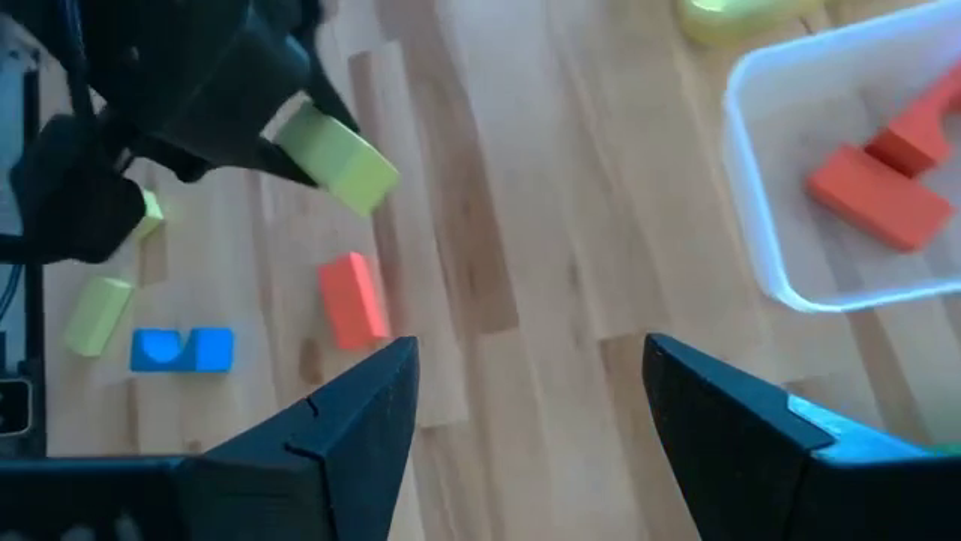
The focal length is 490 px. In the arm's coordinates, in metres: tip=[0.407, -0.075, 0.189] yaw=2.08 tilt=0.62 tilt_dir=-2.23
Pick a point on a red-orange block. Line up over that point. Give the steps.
Red-orange block: at (876, 197)
Where the gripper would land: (596, 365)
Error right in the picture ~ 0.150 m
Error up in the picture ~ 0.086 m
Picture right, in the arm's axes = (cos(yaw), sin(yaw)) = (cos(2.08), sin(2.08)) = (-0.487, 0.873)
Picture up, in the arm's axes = (-sin(yaw), cos(yaw)) = (-0.873, -0.487)
Move = error right * picture right + error up * picture up = 0.150 * (-0.487, 0.873) + 0.086 * (-0.873, -0.487) = (-0.148, 0.089) m
New position = tip + move = (0.407, -0.075) + (-0.148, 0.089) = (0.259, 0.014) m
Distance to move = sqrt((-0.148)**2 + 0.089**2) = 0.173 m
Lined up already (within 0.02 m)? 0.173 >= 0.02, so no
